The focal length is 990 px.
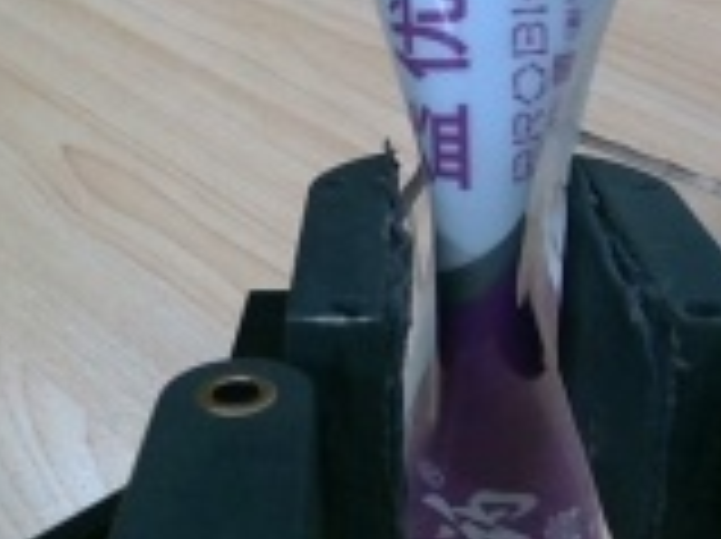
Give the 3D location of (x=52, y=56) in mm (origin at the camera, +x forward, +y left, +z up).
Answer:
(311, 97, 68)

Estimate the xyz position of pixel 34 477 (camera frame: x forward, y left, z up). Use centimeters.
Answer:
(23.1, 7.4, -4.7)

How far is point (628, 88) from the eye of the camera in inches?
11.16

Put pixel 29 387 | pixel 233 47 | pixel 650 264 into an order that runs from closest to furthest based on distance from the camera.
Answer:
pixel 650 264
pixel 29 387
pixel 233 47

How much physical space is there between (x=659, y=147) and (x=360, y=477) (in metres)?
0.215

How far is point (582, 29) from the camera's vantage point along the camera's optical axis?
76 millimetres

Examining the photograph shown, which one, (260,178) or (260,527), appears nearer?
(260,527)

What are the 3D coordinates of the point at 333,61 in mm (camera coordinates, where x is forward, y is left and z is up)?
(299, 8, 64)

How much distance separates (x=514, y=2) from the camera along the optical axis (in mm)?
74

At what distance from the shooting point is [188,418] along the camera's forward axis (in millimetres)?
68

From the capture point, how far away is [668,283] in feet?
0.249

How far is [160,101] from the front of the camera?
295 mm

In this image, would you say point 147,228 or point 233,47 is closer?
point 147,228

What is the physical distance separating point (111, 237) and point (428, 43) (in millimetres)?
204

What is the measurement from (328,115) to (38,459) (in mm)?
121

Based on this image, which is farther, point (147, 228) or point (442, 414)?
point (147, 228)

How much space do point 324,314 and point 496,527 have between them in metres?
0.034

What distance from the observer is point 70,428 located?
0.237m

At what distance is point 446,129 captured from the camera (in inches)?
3.16

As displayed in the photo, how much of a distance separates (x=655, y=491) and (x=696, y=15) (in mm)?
255

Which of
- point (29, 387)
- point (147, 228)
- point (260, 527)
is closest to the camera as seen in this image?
point (260, 527)

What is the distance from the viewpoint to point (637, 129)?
27.4 cm

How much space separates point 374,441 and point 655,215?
33mm
